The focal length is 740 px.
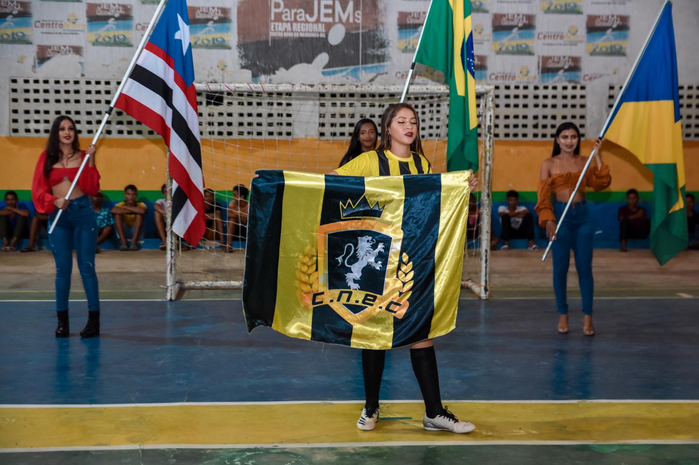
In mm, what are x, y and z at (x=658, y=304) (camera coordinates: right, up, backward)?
(3021, -702, -7191)

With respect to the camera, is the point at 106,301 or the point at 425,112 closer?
the point at 106,301

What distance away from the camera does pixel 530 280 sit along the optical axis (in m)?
8.73

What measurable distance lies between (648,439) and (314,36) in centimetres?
883

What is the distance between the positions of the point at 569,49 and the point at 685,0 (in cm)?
202

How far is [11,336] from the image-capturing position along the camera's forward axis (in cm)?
575

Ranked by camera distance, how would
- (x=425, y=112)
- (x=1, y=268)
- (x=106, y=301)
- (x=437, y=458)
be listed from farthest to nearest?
1. (x=425, y=112)
2. (x=1, y=268)
3. (x=106, y=301)
4. (x=437, y=458)

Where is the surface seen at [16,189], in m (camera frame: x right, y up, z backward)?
(-5.10, 0.67, -11.27)

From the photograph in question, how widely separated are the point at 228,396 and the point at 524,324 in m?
2.99

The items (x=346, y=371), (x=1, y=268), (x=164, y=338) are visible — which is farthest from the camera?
(x=1, y=268)

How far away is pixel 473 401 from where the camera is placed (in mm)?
4297

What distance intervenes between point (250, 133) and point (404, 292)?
811 cm

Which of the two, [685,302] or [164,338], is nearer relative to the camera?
[164,338]

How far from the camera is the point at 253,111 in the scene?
11.3m

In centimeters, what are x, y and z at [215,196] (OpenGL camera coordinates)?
(-191, 52, -1048)

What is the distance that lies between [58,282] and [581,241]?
410 centimetres

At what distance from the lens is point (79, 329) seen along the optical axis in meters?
6.02

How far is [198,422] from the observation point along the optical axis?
3879mm

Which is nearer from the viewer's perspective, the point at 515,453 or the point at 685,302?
the point at 515,453

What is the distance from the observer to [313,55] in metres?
11.3

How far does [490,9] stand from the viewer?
11477mm

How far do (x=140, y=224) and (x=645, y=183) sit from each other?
317 inches

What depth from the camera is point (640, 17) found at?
38.4ft
